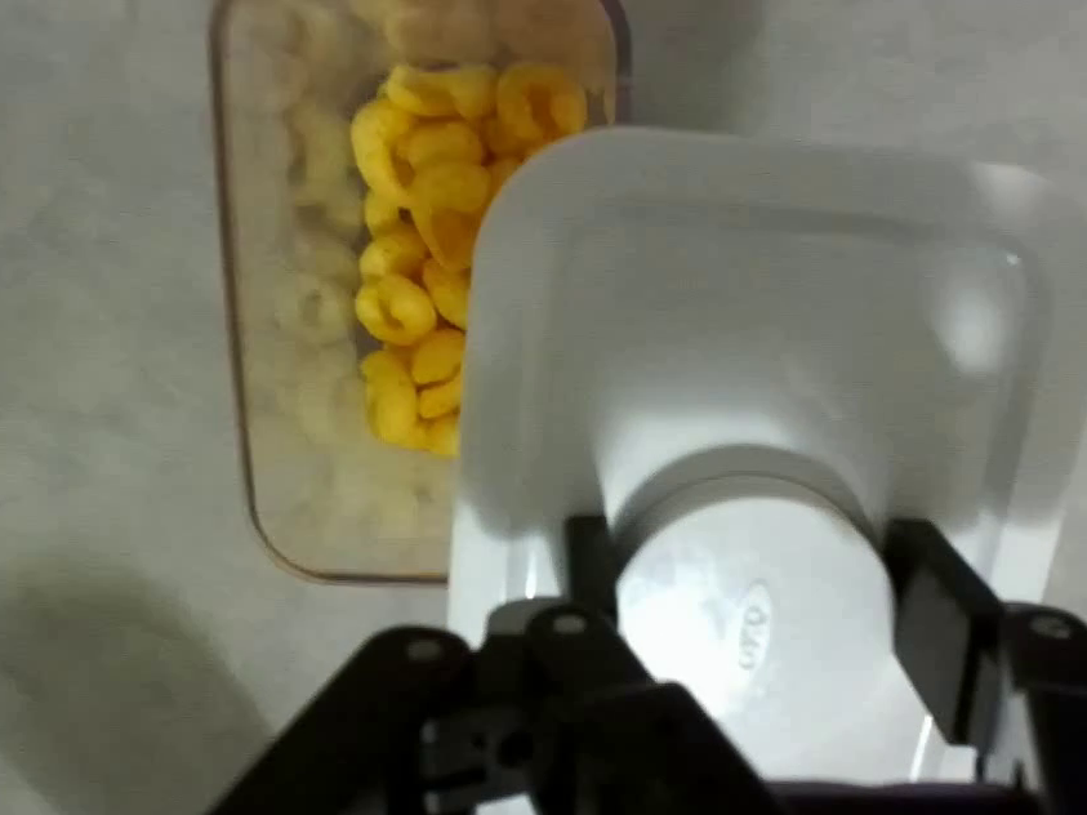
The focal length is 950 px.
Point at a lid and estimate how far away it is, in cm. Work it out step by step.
Pixel: (787, 337)
Opposite edges: (464, 428), (1064, 487)
Apparent size = sqrt((1064 - 464)^2 + (487 - 428)^2) = 603 px
Physical size ≈ 10.9 cm
Depth = focal length * physical size / apparent size = 950 * 10.9 / 603 = 17.2 cm
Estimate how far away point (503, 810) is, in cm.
18.4
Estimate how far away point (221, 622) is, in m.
0.429
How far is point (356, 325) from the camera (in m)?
0.394
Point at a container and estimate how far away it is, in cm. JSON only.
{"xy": [346, 494], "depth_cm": 41.3}
